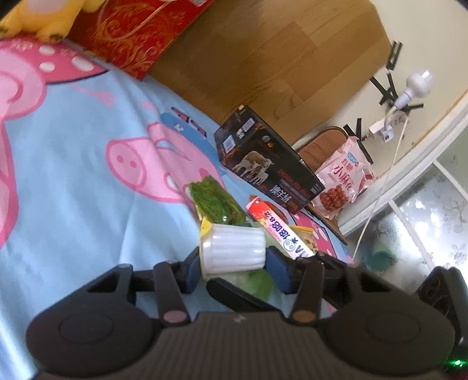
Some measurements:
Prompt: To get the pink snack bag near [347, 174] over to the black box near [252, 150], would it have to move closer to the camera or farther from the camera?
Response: closer

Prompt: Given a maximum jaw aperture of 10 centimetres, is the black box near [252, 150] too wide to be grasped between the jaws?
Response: no

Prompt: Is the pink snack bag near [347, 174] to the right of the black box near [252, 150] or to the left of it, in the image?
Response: right

